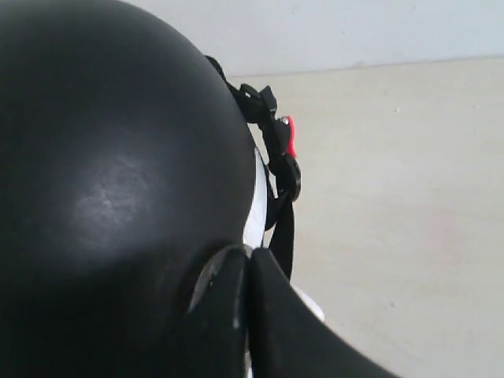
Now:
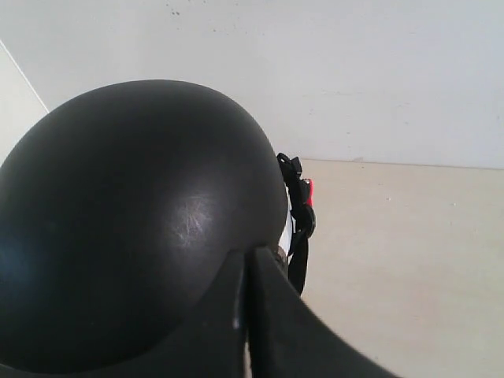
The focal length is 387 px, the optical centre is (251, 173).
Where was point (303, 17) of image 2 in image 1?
out of view
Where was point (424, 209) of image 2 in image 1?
[440, 118]
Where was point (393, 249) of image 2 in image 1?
[405, 170]
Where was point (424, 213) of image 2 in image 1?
[440, 123]
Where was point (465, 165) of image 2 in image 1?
[487, 56]
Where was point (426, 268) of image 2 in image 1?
[446, 189]
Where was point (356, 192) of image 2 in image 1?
[357, 106]
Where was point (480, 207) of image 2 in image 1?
out of view
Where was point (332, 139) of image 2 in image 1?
[325, 45]
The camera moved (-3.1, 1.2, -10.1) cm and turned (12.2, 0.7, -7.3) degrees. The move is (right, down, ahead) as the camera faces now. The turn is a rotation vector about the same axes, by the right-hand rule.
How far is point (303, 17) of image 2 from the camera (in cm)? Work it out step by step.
Same point in image 1: out of view, so can't triangulate
Depth ≈ 59.6 cm
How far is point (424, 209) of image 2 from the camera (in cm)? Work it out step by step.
Same point in image 1: (440, 118)
Lens distortion: small
Without the rotation = (440, 118) rotated by (-12.2, -0.7, 7.3) degrees = (434, 225)
Parallax in y = 225 - 209 = 16 px
Pixels from centre = 225 - 173 = 52 px
Depth = (focal length * move down - pixels from centre * move ahead) / parallax = (387 * 1.2 - 52 * (-10.1)) / 16 = (464.4 - (-525.2)) / 16 = 989.6 / 16 = 61.9 cm
